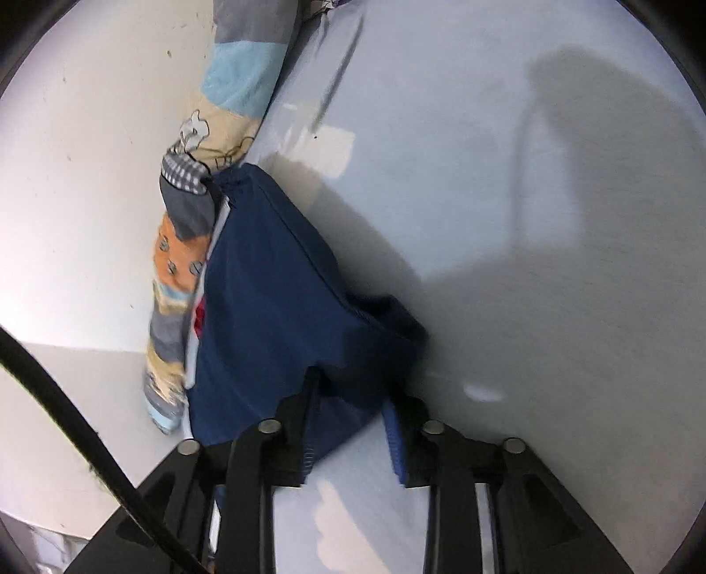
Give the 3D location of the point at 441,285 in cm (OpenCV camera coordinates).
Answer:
(3.9, -0.7, 10.8)

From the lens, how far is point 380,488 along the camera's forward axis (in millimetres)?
122

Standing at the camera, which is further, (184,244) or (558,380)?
(184,244)

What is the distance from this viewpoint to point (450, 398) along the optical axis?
101mm

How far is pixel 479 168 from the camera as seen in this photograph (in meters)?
0.094

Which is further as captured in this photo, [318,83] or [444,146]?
[318,83]

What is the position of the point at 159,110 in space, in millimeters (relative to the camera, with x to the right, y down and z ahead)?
(-690, -705, 613)

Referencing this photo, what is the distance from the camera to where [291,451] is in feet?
0.240

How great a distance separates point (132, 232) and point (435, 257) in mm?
1278

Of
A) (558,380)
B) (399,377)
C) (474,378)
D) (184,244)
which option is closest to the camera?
(558,380)

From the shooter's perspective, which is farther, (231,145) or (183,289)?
(183,289)

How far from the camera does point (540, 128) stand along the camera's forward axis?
0.230 ft

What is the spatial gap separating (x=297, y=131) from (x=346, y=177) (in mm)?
127

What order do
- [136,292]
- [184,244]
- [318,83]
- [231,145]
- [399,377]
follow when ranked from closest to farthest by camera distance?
[399,377] → [318,83] → [231,145] → [184,244] → [136,292]

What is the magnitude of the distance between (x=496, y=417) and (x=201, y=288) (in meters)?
0.650

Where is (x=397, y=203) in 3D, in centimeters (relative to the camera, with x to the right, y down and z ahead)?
(2.5, -5.1, 12.9)

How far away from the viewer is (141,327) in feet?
3.981

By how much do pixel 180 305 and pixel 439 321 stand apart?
0.728 metres

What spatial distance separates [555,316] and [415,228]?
7.3cm

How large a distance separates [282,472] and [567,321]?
10.2 centimetres

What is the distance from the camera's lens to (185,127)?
371mm

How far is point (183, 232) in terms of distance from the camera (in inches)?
19.03

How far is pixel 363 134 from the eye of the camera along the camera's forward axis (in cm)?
15.3
